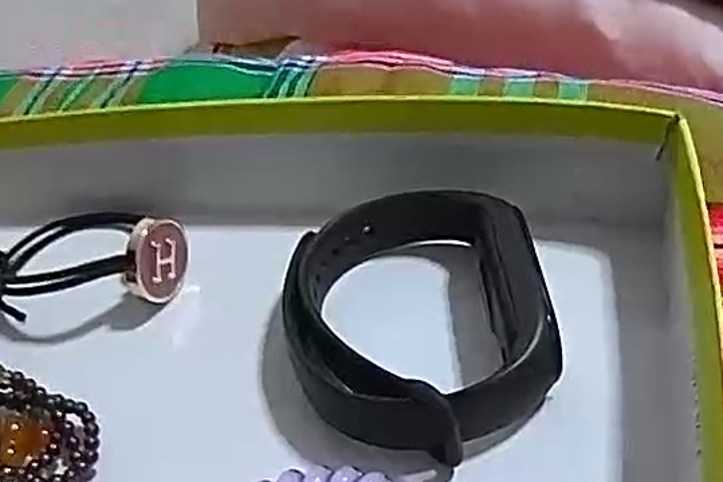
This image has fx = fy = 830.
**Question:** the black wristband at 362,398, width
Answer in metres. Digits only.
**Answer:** 0.050

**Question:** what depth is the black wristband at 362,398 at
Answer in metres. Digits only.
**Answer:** 0.150

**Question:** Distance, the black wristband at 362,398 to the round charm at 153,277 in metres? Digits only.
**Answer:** 0.068

